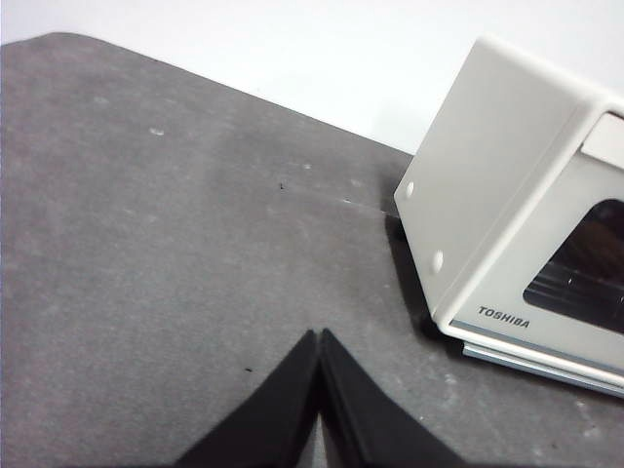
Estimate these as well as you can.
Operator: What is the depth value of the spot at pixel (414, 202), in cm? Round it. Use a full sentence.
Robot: Relative to the camera, the spot at pixel (414, 202) sits at a depth of 43cm.
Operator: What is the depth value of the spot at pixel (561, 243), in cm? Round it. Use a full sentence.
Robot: Relative to the camera, the spot at pixel (561, 243) sits at a depth of 28cm.
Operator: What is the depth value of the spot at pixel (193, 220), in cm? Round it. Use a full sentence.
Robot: Relative to the camera, the spot at pixel (193, 220) sits at a depth of 37cm.
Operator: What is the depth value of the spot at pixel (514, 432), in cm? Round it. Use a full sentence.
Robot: Relative to the camera, the spot at pixel (514, 432) sits at a depth of 31cm.
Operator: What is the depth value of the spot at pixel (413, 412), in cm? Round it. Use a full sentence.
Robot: Relative to the camera, the spot at pixel (413, 412) sits at a depth of 29cm.
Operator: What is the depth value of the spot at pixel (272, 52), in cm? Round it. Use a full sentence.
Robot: Relative to the camera, the spot at pixel (272, 52) sits at a depth of 67cm.
